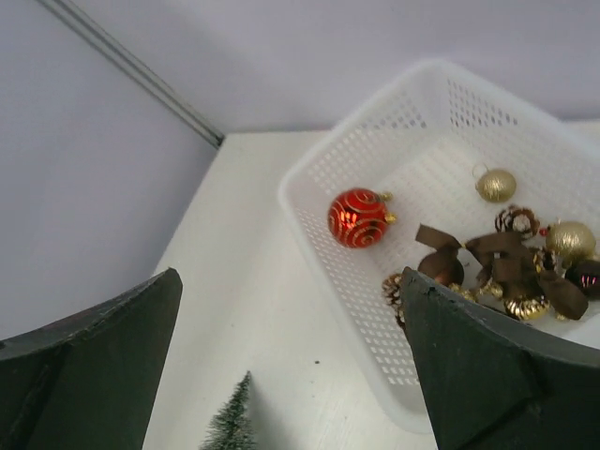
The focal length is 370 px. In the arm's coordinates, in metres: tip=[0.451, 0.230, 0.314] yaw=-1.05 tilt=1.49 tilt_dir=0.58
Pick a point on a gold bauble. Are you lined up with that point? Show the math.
Gold bauble: at (569, 239)
Where the gripper would land if it went straight down: (461, 394)
Error right in the image ≈ 0.131 m
Error up in the image ≈ 0.112 m
Image right, in the arm's axes = (cos(yaw), sin(yaw)) = (cos(-1.05), sin(-1.05)) = (0.498, -0.867)
Image up, in the arm's axes = (-sin(yaw), cos(yaw)) = (0.867, 0.498)
Move = error right × image right + error up × image up = 0.131 × (0.498, -0.867) + 0.112 × (0.867, 0.498) = (0.162, -0.058) m
Goal = tip + move = (0.451, 0.230) + (0.162, -0.058) = (0.613, 0.172) m
Distance to move = √(0.162² + (-0.058)²) = 0.172 m
Lined up (within 0.02 m)? 0.172 ≥ 0.02, so no
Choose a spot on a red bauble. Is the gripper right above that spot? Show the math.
Red bauble: at (359, 219)
Where the gripper would land if it went straight down: (461, 394)
Error right in the image ≈ -0.057 m
Error up in the image ≈ 0.188 m
Image right, in the arm's axes = (cos(yaw), sin(yaw)) = (cos(-1.05), sin(-1.05)) = (0.498, -0.867)
Image up, in the arm's axes = (-sin(yaw), cos(yaw)) = (0.867, 0.498)
Move = error right × image right + error up × image up = -0.057 × (0.498, -0.867) + 0.188 × (0.867, 0.498) = (0.135, 0.143) m
Goal = tip + move = (0.451, 0.230) + (0.135, 0.143) = (0.586, 0.373) m
Distance to move = √(0.135² + 0.143²) = 0.197 m
Lined up (within 0.02 m)? 0.197 ≥ 0.02, so no
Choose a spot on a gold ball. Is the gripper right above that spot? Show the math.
Gold ball: at (497, 185)
Where the gripper would land if it went straight down: (461, 394)
Error right in the image ≈ 0.094 m
Error up in the image ≈ 0.195 m
Image right, in the arm's axes = (cos(yaw), sin(yaw)) = (cos(-1.05), sin(-1.05)) = (0.498, -0.867)
Image up, in the arm's axes = (-sin(yaw), cos(yaw)) = (0.867, 0.498)
Move = error right × image right + error up × image up = 0.094 × (0.498, -0.867) + 0.195 × (0.867, 0.498) = (0.216, 0.016) m
Goal = tip + move = (0.451, 0.230) + (0.216, 0.016) = (0.667, 0.246) m
Distance to move = √(0.216² + 0.016²) = 0.217 m
Lined up (within 0.02 m)? 0.217 ≥ 0.02, so no
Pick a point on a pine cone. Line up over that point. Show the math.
Pine cone: at (517, 219)
Where the gripper would land if it went straight down: (461, 394)
Error right in the image ≈ 0.099 m
Error up in the image ≈ 0.144 m
Image right, in the arm's axes = (cos(yaw), sin(yaw)) = (cos(-1.05), sin(-1.05)) = (0.498, -0.867)
Image up, in the arm's axes = (-sin(yaw), cos(yaw)) = (0.867, 0.498)
Move = error right × image right + error up × image up = 0.099 × (0.498, -0.867) + 0.144 × (0.867, 0.498) = (0.174, -0.014) m
Goal = tip + move = (0.451, 0.230) + (0.174, -0.014) = (0.625, 0.216) m
Distance to move = √(0.174² + (-0.014)²) = 0.175 m
Lined up before the move (within 0.02 m)? 0.175 ≥ 0.02, so no
